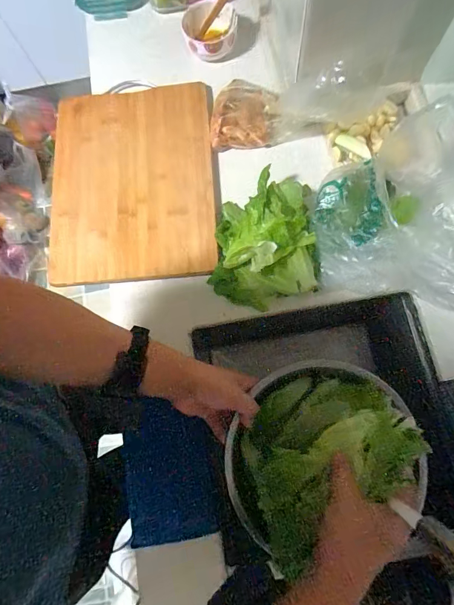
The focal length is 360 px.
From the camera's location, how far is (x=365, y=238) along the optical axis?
48.5cm

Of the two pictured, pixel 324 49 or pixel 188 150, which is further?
pixel 188 150

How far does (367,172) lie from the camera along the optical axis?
50.3cm

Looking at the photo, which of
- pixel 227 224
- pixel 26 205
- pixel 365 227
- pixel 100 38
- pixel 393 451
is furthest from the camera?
pixel 26 205

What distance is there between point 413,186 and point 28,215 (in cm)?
148.1

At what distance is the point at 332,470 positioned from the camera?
42.6cm

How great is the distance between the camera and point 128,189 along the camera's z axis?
0.65 metres

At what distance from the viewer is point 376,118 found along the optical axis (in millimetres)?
627

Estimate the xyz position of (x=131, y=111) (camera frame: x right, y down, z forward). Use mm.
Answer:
(-184, -369, 686)

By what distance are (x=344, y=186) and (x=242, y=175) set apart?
0.672 feet

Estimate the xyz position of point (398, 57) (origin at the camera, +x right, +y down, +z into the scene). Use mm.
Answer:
(286, -408, 593)

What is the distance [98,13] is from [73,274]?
621mm

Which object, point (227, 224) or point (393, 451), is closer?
point (393, 451)

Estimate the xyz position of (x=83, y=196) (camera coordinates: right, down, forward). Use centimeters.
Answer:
(-26.5, -19.6, 65.7)

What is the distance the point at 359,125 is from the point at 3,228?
55.80 inches

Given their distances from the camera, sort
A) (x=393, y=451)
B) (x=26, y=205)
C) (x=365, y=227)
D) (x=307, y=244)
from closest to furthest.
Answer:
1. (x=393, y=451)
2. (x=365, y=227)
3. (x=307, y=244)
4. (x=26, y=205)

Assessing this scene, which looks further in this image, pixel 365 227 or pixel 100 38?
pixel 100 38

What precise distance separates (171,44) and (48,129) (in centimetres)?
104.6

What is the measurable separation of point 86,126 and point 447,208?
0.65 m

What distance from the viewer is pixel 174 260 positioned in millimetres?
608

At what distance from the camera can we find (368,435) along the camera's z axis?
426 mm

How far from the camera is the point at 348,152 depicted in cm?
64.1

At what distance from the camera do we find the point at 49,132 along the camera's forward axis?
1.61 metres
